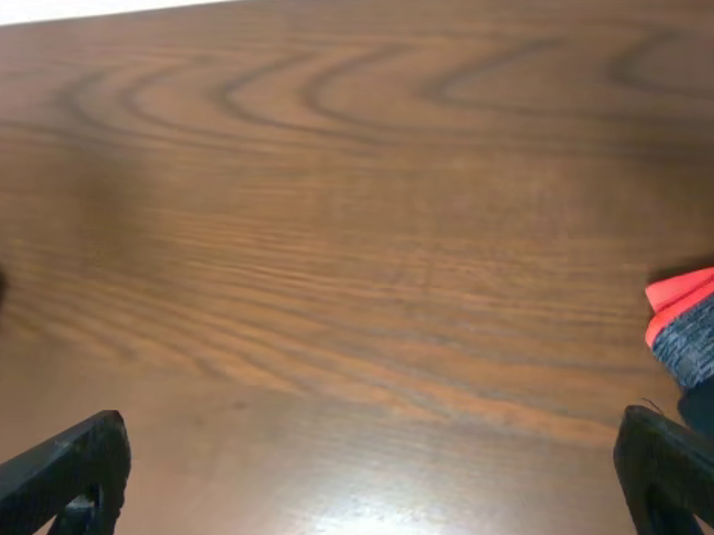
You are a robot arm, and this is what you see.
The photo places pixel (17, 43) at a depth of 578 mm.
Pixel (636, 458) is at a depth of 87 mm.
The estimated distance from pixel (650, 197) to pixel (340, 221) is 217 mm.
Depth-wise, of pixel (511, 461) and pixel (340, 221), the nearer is pixel (511, 461).
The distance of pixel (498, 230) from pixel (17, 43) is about 594 mm.
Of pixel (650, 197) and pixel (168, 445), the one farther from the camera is pixel (168, 445).
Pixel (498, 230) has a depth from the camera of 347 mm.
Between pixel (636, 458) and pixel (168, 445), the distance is 384 mm.
